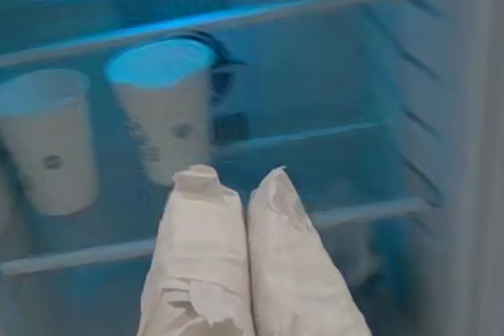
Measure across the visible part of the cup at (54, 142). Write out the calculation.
Actual size ≈ 6.1 cm
Endpoints: (4, 147), (91, 139)
Size in pixels = √((91 - 4)² + (147 - 139)²) = 87 px
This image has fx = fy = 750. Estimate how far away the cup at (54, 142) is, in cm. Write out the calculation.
Depth = focal length · actual size / size in pixels = 750 · 6.1 / 87 = 52.6 cm
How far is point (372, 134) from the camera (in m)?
0.588
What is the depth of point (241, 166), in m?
0.591
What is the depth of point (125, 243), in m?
0.519
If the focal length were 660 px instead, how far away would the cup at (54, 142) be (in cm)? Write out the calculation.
Depth = focal length · actual size / size in pixels = 660 · 6.1 / 87 = 46.3 cm
